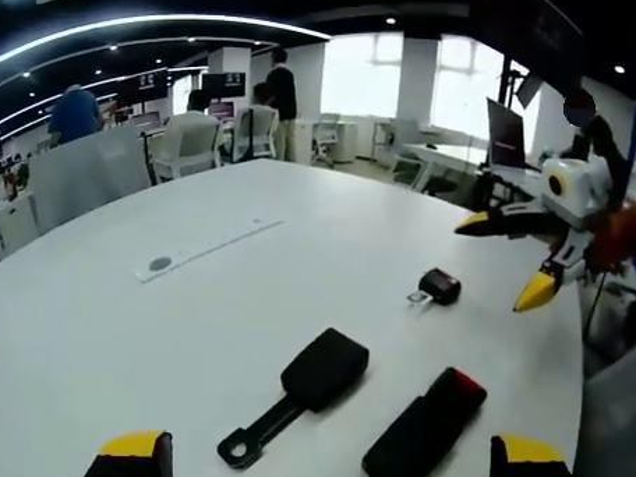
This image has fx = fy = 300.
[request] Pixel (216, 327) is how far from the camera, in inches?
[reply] 12.1
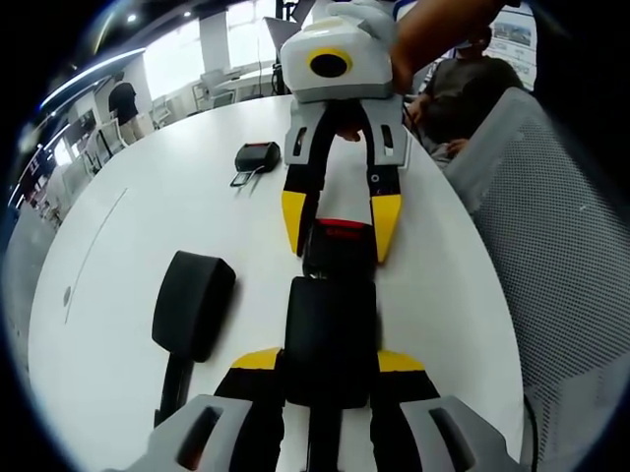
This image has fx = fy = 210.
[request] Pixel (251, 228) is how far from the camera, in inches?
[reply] 7.1
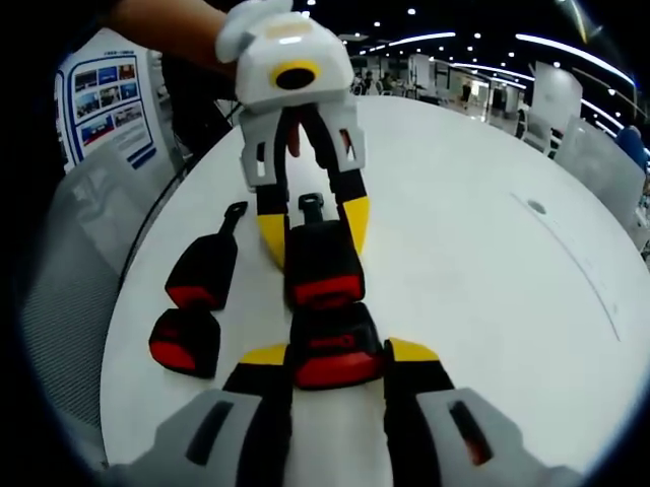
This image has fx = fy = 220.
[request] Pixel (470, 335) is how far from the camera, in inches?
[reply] 4.7
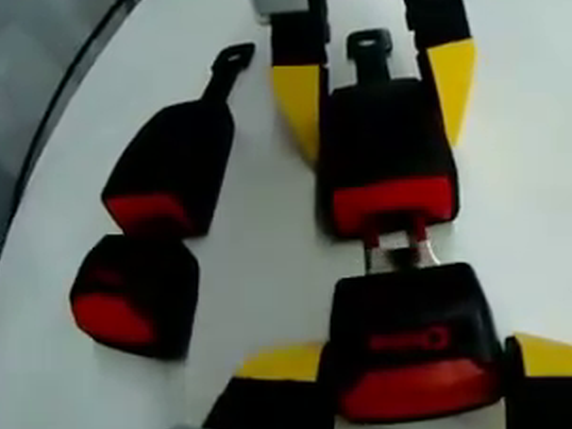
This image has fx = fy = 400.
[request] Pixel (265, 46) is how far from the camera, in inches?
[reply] 10.4
